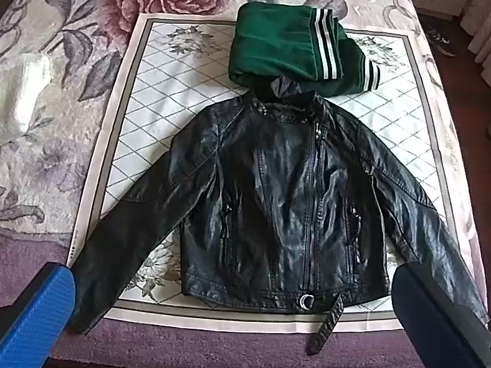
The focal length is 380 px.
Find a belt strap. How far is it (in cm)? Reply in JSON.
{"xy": [326, 326], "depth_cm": 55.3}
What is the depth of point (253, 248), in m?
0.622
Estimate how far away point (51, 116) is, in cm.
73.4
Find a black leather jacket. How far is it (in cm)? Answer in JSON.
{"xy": [285, 202], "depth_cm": 66.3}
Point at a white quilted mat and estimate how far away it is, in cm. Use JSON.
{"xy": [142, 127], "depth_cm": 72.7}
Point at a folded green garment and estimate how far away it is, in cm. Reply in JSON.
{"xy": [291, 46], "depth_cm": 77.7}
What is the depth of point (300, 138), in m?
0.729
